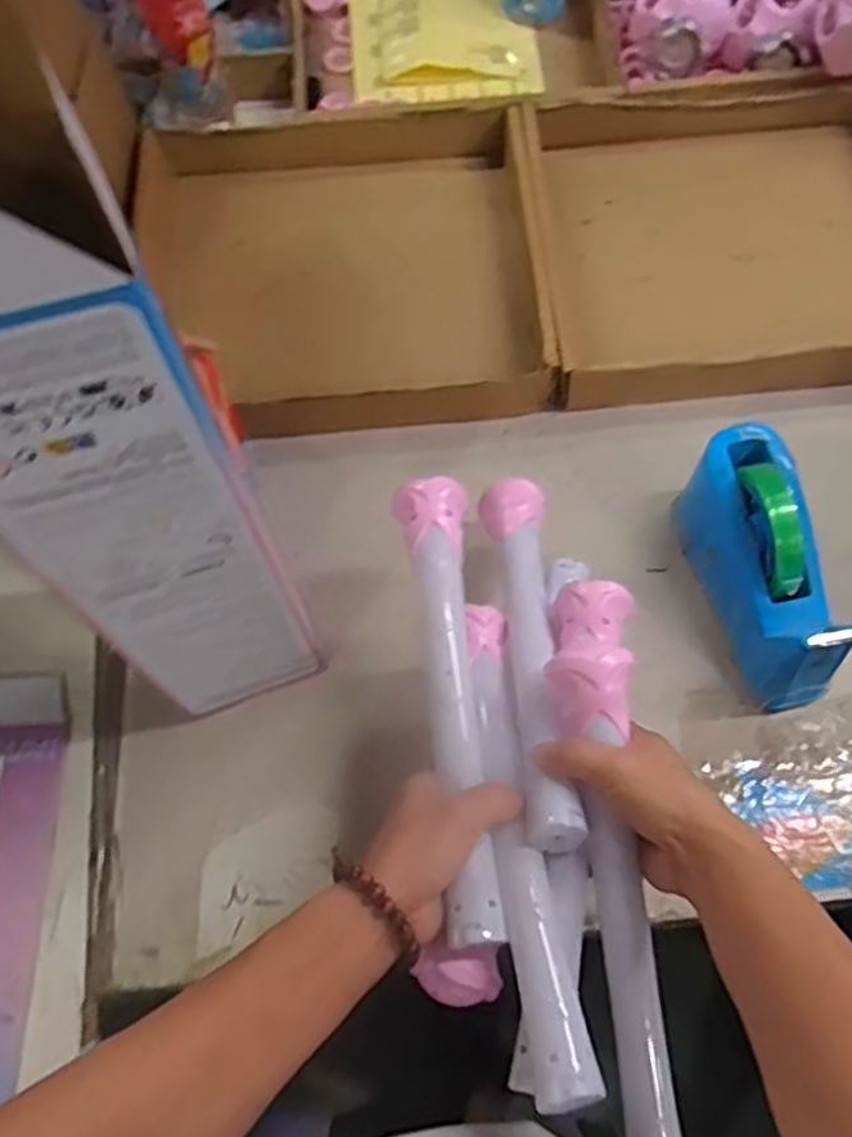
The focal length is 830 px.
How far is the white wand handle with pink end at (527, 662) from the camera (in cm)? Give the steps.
Edges: (508, 478), (556, 855)
Real span ≈ 25.8 cm
Span in the image = √((556 - 508)² + (855 - 478)²) = 380 px
Depth = focal length × real span / span in the image = 830 × 25.8 / 380 = 56.4 cm
